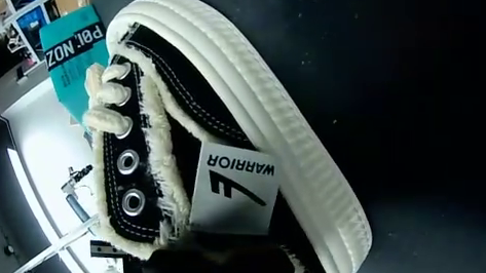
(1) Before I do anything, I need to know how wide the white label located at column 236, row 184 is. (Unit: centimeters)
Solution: About 3.5 cm across.
